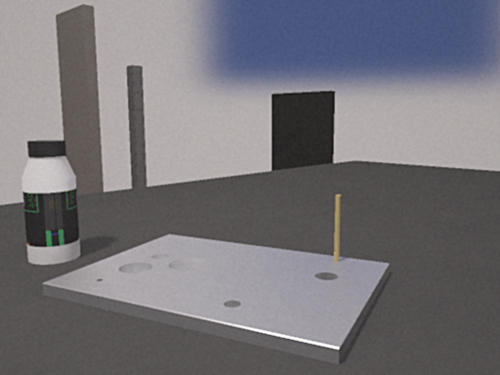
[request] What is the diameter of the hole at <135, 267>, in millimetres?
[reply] 25
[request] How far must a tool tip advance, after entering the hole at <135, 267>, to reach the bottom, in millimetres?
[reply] 7
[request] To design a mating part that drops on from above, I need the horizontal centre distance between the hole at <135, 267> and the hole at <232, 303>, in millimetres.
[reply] 103
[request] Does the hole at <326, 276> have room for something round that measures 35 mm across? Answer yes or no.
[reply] No
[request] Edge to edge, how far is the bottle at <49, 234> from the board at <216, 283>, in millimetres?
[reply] 44
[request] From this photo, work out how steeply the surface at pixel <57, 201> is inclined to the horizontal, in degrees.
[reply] 90
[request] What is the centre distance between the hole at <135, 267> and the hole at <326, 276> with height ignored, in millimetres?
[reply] 144
